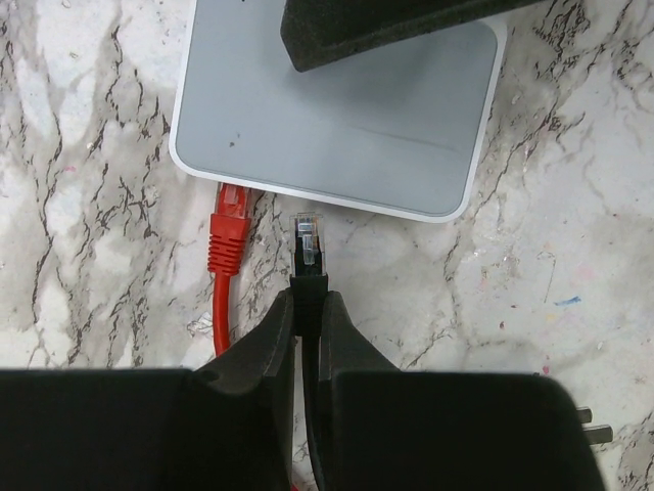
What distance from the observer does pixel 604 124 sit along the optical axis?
0.500 feet

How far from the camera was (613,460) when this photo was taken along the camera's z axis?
0.168 meters

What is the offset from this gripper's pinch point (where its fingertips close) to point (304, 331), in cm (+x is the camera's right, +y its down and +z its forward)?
(-0.2, 0.8, -1.5)

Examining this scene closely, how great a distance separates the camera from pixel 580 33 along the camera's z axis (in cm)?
14.9

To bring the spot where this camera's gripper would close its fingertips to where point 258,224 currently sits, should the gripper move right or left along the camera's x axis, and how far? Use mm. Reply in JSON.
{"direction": "left", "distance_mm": 22}

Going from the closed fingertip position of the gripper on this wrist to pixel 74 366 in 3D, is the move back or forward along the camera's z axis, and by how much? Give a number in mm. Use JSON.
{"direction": "forward", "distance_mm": 19}

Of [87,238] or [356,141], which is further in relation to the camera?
[87,238]

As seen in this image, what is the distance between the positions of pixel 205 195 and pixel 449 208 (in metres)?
0.093

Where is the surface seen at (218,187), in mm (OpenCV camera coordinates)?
(-44, -25, 157)

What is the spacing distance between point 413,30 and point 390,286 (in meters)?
0.097

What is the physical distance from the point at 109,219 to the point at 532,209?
0.169m

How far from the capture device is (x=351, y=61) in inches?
5.09

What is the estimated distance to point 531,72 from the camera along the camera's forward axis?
15.1 centimetres

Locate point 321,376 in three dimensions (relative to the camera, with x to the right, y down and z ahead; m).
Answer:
(-0.002, 0.024, 0.077)

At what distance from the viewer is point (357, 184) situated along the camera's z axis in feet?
0.445

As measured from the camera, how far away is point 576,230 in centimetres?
15.7

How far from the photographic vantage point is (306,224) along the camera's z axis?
14.5 centimetres

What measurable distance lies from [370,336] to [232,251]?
6.5cm

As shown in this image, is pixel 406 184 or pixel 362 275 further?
pixel 362 275

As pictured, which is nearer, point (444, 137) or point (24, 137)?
point (444, 137)

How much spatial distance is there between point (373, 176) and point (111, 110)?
10.6 centimetres

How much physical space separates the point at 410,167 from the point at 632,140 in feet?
0.305

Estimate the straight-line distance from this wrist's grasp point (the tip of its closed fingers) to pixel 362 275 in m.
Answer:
0.025

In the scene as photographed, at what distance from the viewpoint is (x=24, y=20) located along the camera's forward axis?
15.2cm

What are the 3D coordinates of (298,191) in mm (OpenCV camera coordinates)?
(-11, -20, 137)
